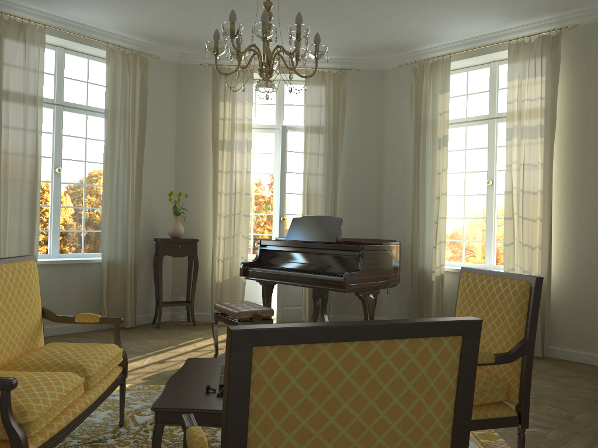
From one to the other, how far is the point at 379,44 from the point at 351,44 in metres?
0.35

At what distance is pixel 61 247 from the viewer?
20.6 feet

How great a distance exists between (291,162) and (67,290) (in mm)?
3263

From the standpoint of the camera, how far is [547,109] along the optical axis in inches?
214

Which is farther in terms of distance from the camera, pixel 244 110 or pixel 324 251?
pixel 244 110

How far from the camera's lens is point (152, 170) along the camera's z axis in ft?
22.3

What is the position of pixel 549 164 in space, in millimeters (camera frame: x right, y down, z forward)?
(2635, -630, 5454)

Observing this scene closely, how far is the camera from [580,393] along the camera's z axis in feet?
14.0

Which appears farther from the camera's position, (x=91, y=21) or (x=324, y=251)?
(x=91, y=21)

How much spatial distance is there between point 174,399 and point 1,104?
436cm

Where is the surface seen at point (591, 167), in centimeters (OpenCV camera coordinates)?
(299, -58, 529)

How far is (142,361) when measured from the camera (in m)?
4.91

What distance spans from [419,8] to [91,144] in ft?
13.8

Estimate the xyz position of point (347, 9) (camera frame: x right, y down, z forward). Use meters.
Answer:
(0.50, -2.24, 5.41)

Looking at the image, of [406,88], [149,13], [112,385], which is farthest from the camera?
[406,88]

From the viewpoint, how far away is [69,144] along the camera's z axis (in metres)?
6.32

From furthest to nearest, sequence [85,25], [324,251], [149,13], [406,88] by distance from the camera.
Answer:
1. [406,88]
2. [85,25]
3. [149,13]
4. [324,251]

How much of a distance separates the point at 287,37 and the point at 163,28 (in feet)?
4.80

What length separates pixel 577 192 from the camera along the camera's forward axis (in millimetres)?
5377

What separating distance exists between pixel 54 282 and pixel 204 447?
5.16m

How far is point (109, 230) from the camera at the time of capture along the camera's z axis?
20.6 ft

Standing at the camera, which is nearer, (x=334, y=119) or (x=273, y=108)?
(x=334, y=119)

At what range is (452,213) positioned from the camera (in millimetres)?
6685
